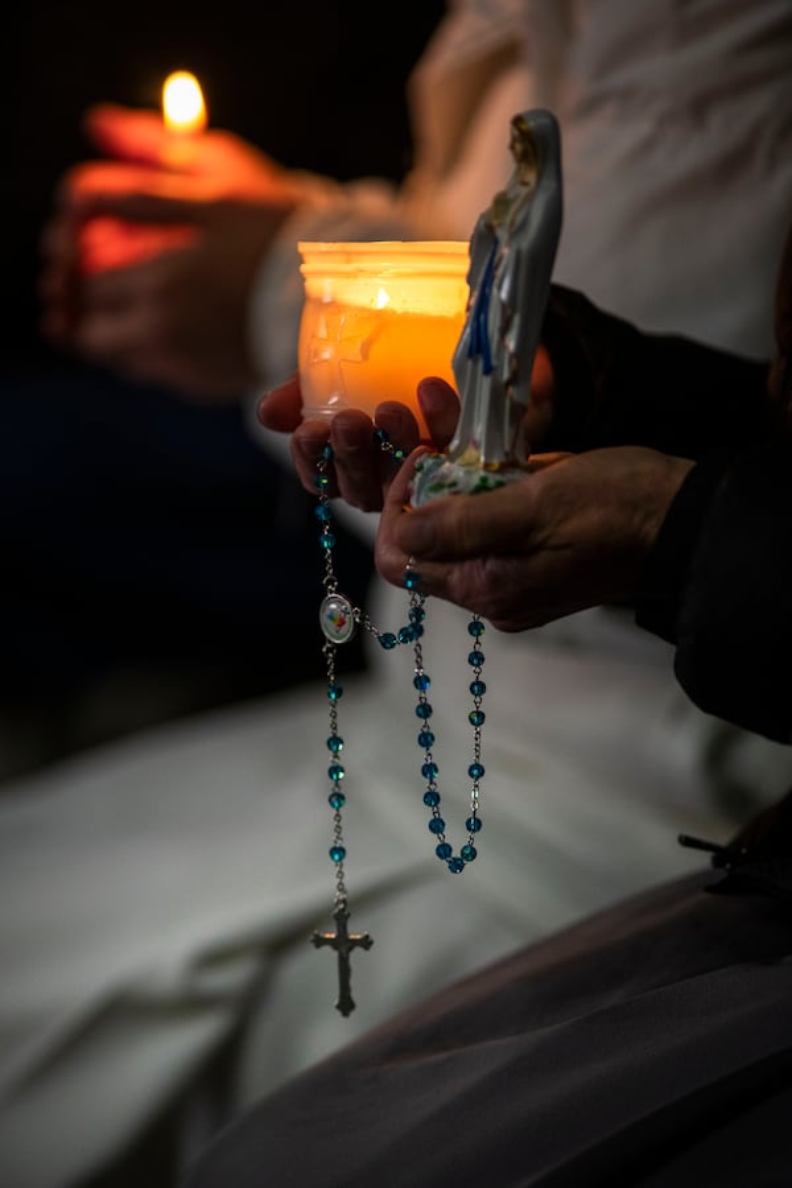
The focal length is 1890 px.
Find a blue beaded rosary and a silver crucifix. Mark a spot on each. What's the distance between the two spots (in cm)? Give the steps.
Blue beaded rosary: pixel (343, 631), depth ≈ 71.3 cm
Silver crucifix: pixel (343, 955), depth ≈ 80.6 cm
Difference in the image plane ≈ 14.0 cm
Depth difference = 80.6 − 71.3 = 9.3 cm
Straight-line distance = √(difference in the image plane² + depth difference²) = √(14.0² + 9.3²) = 16.8 cm
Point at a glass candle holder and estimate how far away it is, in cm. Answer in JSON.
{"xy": [378, 321], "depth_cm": 70.5}
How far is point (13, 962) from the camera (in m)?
0.99
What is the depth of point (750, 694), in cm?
65.9
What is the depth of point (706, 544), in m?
0.65
